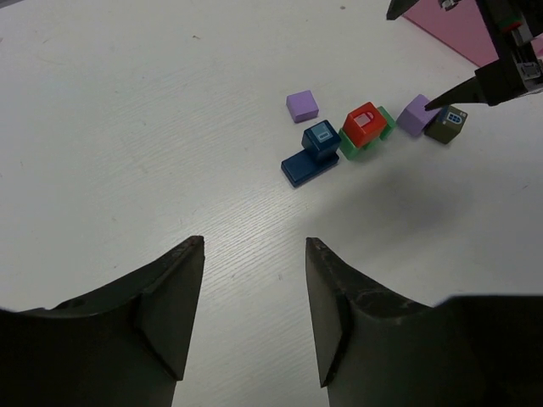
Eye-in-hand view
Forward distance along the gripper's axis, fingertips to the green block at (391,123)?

Looks like 225 mm.

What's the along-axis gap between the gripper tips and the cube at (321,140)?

190 mm along the approach axis.

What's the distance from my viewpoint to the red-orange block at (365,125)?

Close to 334 mm.

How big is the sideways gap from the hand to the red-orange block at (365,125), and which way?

Just about 104 mm to the right.

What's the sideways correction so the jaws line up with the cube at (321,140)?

Just about 62 mm to the right.

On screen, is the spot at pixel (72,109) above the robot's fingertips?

Yes.

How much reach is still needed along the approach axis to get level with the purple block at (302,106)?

258 mm along the approach axis.

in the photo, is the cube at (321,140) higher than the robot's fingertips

Yes.

